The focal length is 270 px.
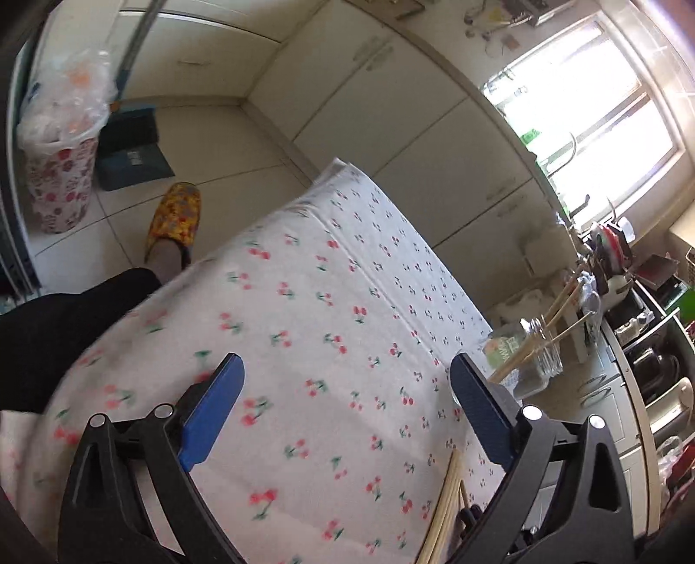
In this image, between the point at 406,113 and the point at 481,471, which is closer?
the point at 481,471

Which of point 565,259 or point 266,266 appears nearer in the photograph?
point 266,266

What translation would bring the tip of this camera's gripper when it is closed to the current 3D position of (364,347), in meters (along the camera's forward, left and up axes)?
(0.063, -0.014, -0.013)

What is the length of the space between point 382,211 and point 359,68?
0.853 meters

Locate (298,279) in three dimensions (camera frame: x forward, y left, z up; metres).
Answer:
(0.180, 0.032, 0.002)

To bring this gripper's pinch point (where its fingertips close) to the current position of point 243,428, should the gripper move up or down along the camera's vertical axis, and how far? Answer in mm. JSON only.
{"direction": "down", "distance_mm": 32}

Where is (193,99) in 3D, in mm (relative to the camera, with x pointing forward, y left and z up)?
(781, 635, 761)

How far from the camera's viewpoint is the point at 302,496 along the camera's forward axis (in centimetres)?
10.1

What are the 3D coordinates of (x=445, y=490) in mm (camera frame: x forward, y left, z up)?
(165, -85, -178)

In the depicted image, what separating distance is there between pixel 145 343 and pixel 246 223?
0.744 metres

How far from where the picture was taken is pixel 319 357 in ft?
0.519

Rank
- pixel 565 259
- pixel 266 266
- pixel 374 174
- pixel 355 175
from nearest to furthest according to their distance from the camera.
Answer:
pixel 266 266 < pixel 355 175 < pixel 565 259 < pixel 374 174

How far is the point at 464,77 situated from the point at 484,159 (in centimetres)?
32.4

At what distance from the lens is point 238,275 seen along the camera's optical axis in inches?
5.72

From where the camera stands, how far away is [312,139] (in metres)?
1.014

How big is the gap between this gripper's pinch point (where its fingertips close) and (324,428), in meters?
0.049

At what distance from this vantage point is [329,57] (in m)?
0.796

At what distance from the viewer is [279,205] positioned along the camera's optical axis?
91.6 centimetres

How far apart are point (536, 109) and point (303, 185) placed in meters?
1.406

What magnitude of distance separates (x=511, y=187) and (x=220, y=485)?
1066 millimetres

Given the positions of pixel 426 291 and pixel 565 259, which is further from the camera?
pixel 565 259

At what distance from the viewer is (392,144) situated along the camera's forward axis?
2.974ft

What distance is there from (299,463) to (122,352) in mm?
99

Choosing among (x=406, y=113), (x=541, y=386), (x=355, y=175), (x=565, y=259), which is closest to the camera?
(x=541, y=386)

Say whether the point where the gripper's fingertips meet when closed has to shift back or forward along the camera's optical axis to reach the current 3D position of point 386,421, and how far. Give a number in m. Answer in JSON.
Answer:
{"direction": "forward", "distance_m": 0.039}

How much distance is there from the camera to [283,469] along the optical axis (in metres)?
0.104

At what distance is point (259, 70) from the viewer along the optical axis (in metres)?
0.887
